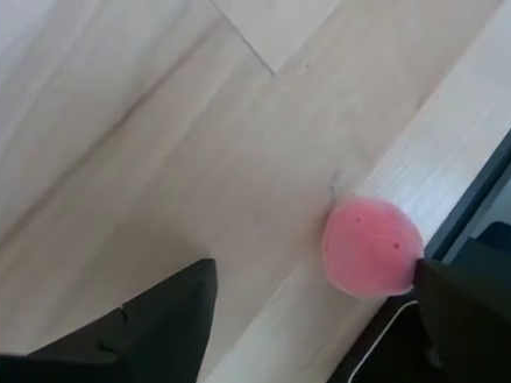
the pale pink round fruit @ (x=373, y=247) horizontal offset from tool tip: 0.6 inches to the right
